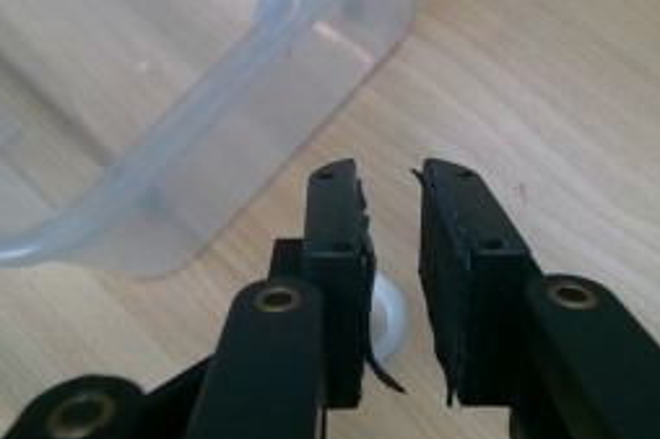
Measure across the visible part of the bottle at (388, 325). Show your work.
Actual size: about 2.9 cm
Edge pixels: (388, 279), (388, 359)
Apparent size = 359 - 279 = 80 px
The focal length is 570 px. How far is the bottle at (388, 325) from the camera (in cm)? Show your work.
Distance = focal length * actual size / apparent size = 570 * 2.9 / 80 = 20.7 cm
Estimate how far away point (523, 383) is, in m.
0.08
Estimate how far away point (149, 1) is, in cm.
25.2
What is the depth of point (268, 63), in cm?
13.9
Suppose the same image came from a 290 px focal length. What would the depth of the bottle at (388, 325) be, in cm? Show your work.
Distance = focal length * actual size / apparent size = 290 * 2.9 / 80 = 10.5 cm
